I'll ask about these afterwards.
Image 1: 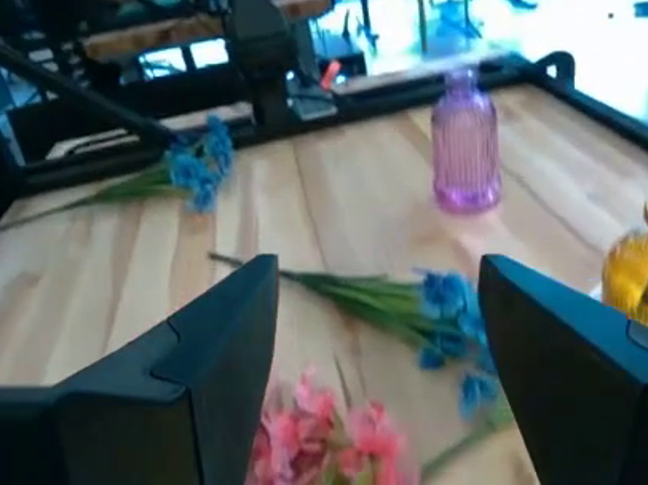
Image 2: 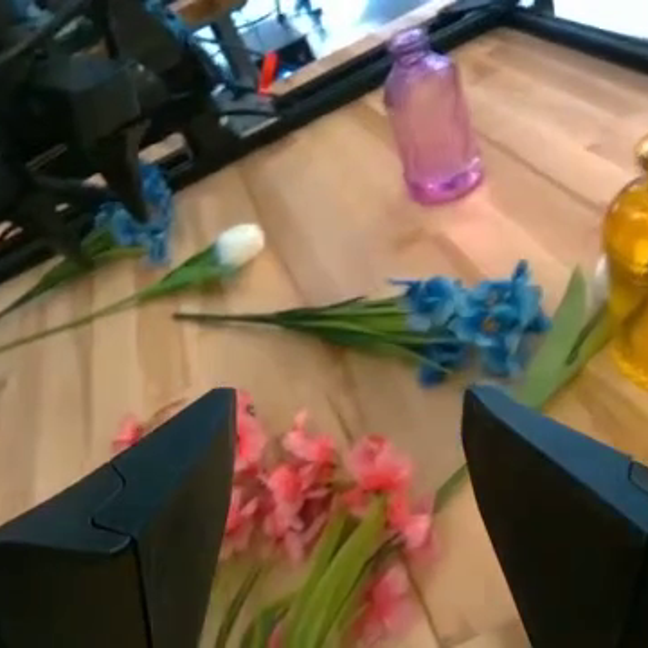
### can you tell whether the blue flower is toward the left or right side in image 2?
Right.

